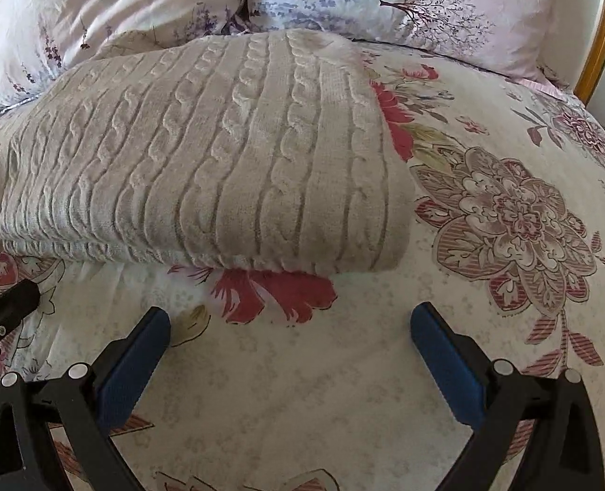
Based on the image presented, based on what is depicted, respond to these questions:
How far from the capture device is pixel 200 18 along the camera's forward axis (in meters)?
0.222

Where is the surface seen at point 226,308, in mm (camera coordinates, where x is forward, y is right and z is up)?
(115, -31, -27)

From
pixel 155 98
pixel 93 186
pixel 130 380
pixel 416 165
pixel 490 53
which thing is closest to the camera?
pixel 130 380

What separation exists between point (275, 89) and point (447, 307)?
5.15 inches

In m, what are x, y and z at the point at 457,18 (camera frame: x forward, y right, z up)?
(0.214, 0.179, 0.250)

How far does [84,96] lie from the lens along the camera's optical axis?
116 mm

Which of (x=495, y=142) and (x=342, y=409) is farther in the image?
(x=495, y=142)

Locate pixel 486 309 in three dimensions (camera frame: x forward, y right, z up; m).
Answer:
(0.115, 0.087, -0.032)

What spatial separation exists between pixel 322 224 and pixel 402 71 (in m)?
0.228

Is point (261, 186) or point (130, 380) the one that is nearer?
point (130, 380)

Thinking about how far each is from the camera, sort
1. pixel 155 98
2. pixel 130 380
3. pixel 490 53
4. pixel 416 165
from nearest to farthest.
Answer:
pixel 130 380
pixel 155 98
pixel 416 165
pixel 490 53

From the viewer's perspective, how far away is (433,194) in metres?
0.150

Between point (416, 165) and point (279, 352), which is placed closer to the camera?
point (279, 352)

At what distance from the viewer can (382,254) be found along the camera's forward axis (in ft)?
0.341

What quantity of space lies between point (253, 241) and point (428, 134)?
0.500ft

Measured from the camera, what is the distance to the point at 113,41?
7.77 inches

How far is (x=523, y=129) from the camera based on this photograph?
0.669 ft

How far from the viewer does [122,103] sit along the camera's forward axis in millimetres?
113

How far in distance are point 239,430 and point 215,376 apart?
0.023 m

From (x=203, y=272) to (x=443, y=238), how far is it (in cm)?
11.7

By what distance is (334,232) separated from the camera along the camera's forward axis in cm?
9.9

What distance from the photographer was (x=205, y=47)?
153mm

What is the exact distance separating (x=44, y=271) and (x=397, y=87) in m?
0.294
